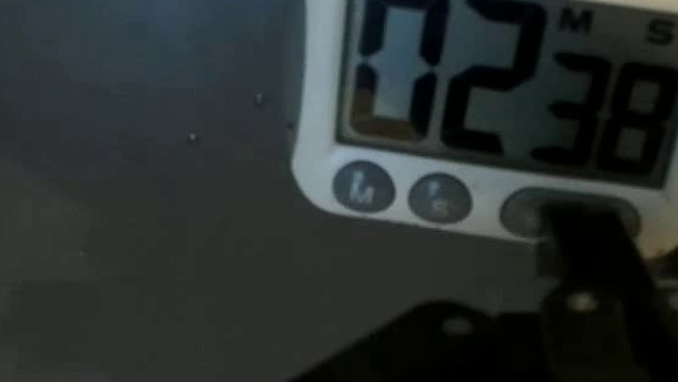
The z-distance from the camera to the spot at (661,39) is 15 centimetres.
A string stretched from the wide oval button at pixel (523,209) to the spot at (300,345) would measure 8 centimetres.
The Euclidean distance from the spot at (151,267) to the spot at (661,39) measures 13 centimetres.
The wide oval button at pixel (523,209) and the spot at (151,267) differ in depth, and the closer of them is the wide oval button at pixel (523,209).
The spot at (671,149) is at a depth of 16 centimetres.
